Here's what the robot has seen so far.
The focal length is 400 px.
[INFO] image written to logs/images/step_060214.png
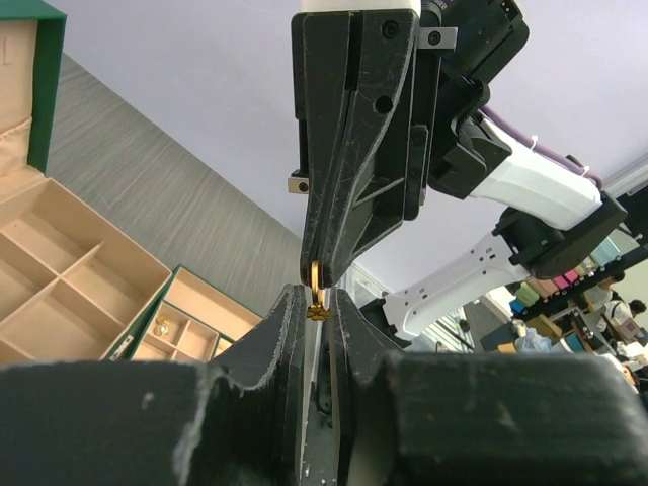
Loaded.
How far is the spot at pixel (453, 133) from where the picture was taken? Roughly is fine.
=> 0.29 meters
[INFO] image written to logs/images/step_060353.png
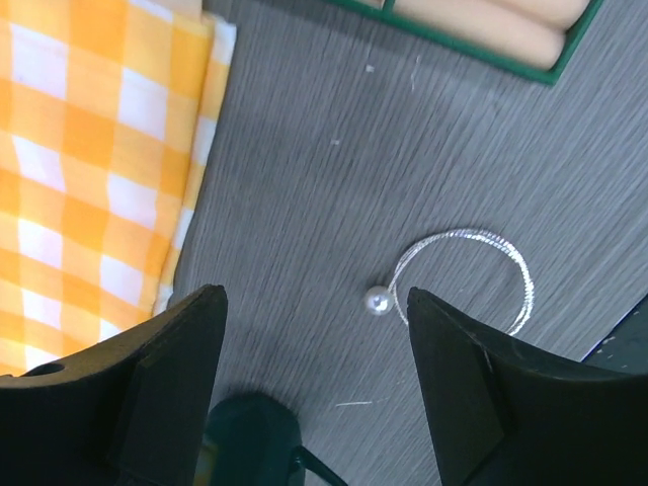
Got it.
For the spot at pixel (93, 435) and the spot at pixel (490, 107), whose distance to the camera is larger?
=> the spot at pixel (490, 107)
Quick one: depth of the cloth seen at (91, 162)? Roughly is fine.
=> 0.20 meters
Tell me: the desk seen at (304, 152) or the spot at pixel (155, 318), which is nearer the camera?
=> the spot at pixel (155, 318)
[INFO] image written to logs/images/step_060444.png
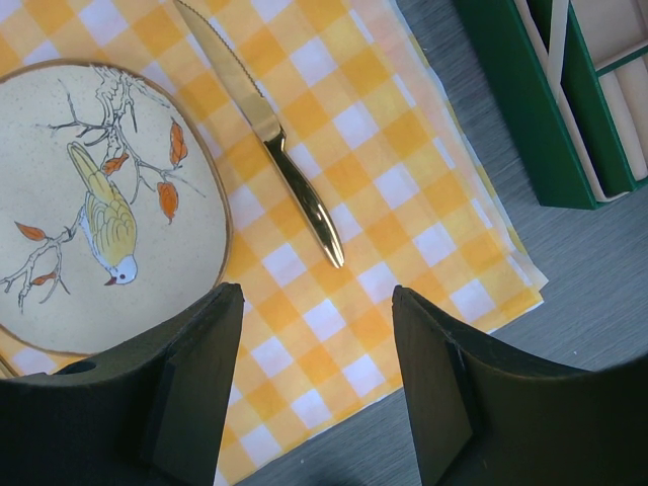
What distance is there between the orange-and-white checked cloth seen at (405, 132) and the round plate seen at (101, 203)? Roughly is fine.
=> 0.22 meters
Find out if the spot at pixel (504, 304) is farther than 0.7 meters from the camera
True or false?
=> false
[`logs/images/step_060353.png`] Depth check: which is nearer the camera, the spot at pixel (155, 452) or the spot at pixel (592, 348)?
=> the spot at pixel (155, 452)
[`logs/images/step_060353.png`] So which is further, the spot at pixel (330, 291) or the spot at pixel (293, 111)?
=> the spot at pixel (330, 291)
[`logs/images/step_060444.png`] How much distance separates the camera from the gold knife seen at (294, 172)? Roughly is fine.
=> 0.28 meters
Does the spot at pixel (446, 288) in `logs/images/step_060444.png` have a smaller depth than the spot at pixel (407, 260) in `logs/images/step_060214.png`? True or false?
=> true
